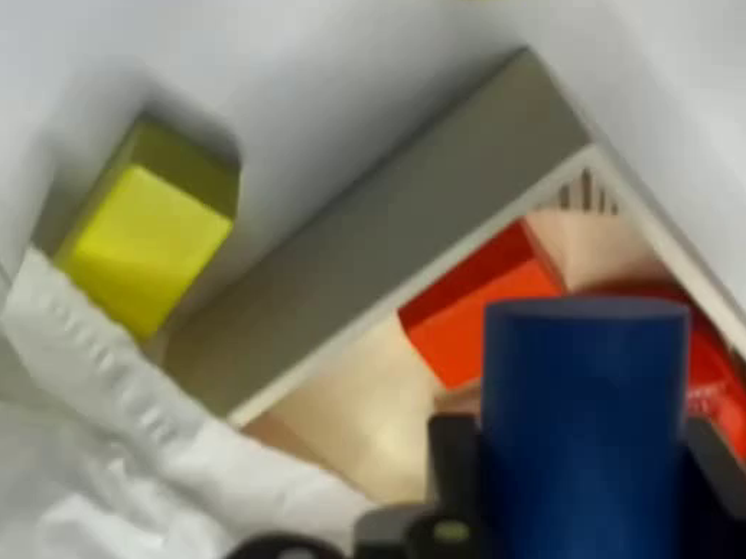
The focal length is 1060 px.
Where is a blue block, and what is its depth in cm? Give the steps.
Pixel: (585, 525)
Opposite edges: (493, 502), (676, 511)
Size in pixels = sqrt((676 - 493)^2 + (511 - 502)^2) = 183 px
Real size: about 2.5 cm
Depth = focal length * real size / size in pixels = 1060 * 2.5 / 183 = 14.5 cm
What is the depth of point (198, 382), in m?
0.284
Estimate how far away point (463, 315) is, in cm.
29.7
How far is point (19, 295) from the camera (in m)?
0.272
